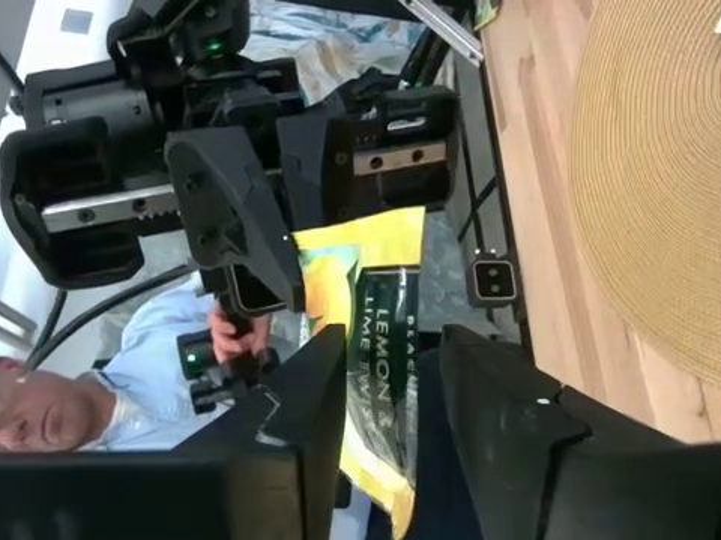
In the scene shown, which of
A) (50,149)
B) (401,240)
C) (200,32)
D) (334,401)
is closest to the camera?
(334,401)

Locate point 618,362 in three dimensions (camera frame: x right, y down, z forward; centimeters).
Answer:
(20.1, 7.2, 38.1)

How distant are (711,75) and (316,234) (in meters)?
0.308

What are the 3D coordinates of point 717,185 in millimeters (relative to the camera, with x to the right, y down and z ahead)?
(220, -52, 301)

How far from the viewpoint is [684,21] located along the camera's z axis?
33.0 centimetres

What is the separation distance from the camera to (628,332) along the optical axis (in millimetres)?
371

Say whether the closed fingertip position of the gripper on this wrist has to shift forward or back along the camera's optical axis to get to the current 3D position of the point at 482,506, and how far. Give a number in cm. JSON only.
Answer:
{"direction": "back", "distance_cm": 2.5}

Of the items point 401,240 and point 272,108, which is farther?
point 272,108

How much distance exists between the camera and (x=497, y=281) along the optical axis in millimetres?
524

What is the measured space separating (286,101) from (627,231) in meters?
0.296

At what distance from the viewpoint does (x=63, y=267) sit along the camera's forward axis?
0.196 m

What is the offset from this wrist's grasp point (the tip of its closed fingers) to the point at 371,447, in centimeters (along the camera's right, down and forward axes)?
(-0.7, 2.2, 0.2)

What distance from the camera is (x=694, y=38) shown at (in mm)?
321

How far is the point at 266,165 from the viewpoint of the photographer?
20.1 cm

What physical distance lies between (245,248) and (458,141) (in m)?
0.111

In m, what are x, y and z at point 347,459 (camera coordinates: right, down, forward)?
(-0.003, 0.045, 0.115)

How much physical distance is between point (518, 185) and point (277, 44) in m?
2.295

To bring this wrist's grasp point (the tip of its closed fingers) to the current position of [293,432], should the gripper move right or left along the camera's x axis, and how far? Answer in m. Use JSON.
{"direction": "left", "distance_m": 0.018}

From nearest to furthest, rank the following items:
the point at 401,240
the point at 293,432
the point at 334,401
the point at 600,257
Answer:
the point at 293,432, the point at 334,401, the point at 401,240, the point at 600,257

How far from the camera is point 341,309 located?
5.04 inches

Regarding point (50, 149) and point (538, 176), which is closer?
point (50, 149)

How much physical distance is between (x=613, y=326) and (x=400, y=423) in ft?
1.112

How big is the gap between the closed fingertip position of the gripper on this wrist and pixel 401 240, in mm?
27

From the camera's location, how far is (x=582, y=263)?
42.8 cm

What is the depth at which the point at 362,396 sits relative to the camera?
115mm

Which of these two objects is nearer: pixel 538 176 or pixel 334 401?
pixel 334 401

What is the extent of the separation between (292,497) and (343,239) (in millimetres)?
86
